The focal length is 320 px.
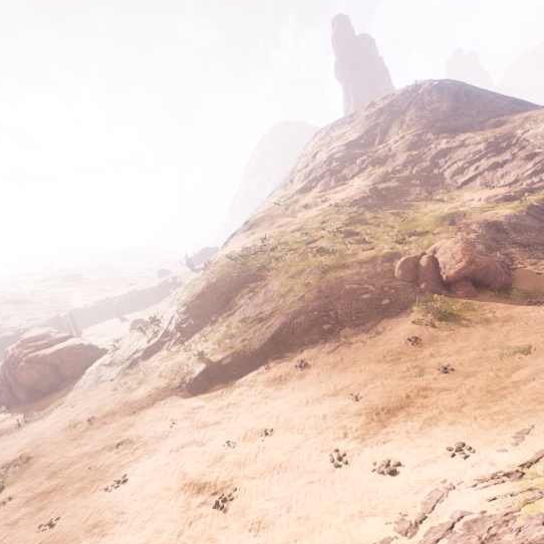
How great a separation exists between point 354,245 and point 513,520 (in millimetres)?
19961

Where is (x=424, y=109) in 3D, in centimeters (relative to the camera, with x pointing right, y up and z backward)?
(2186, 2333, -4476)

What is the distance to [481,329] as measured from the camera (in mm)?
14624

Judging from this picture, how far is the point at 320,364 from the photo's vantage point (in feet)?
51.8

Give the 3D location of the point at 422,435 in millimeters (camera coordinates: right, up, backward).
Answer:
(4495, -4865, -9641)

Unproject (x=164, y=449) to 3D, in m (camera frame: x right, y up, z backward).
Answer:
(-4.33, -7.17, -13.14)

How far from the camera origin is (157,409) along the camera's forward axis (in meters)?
16.5

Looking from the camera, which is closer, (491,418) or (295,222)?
(491,418)

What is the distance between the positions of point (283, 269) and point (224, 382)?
30.2 feet

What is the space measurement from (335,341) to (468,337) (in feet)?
19.9

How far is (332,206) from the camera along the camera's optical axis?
32.5 metres

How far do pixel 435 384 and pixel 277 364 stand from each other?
7812mm

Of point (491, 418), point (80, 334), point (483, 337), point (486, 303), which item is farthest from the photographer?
point (80, 334)

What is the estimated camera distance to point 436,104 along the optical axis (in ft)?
145

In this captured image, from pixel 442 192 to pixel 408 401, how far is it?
1033 inches

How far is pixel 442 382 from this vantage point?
39.1ft

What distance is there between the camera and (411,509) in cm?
697

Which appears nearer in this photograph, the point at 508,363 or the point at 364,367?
the point at 508,363

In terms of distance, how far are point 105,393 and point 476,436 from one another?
769 inches

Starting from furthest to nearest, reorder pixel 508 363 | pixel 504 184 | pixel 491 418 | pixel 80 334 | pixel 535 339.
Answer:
pixel 80 334 > pixel 504 184 > pixel 535 339 > pixel 508 363 > pixel 491 418

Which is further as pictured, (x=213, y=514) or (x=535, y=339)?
(x=535, y=339)

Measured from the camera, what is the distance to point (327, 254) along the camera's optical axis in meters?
23.4

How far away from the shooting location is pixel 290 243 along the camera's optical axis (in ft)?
88.4
